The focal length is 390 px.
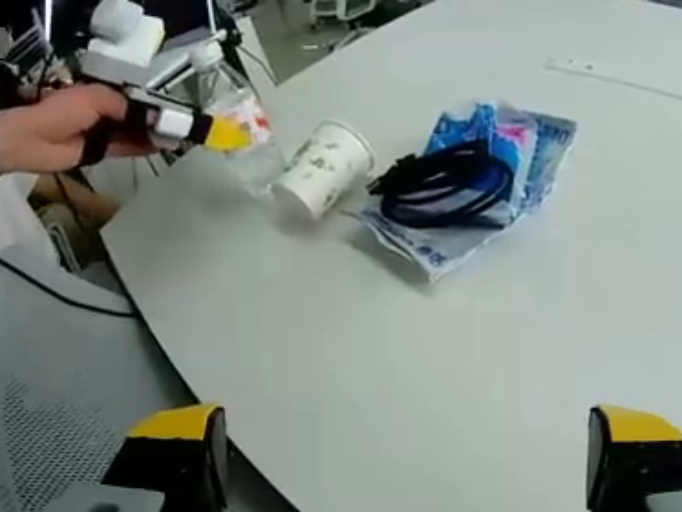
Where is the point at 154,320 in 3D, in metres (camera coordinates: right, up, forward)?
(-0.187, -0.065, 0.348)

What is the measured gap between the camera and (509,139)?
31.0 centimetres

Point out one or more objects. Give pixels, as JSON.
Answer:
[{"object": "mesh chair", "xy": [31, 381]}]

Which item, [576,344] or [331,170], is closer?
[576,344]

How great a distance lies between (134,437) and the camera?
0.283 feet

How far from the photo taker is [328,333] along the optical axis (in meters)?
0.274

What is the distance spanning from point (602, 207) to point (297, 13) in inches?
202.75

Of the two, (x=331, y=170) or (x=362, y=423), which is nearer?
(x=362, y=423)

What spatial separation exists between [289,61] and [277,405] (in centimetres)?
362.1

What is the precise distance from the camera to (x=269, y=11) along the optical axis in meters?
4.574

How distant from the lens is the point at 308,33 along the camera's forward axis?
12.648 feet

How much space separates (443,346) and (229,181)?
354mm

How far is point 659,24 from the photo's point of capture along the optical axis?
472 mm

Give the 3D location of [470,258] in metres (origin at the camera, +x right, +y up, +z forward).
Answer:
(0.096, -0.002, 0.274)

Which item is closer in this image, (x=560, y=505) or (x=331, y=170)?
(x=560, y=505)

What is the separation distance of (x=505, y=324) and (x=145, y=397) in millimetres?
288

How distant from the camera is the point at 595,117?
337 mm

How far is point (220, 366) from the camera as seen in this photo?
28.6 centimetres
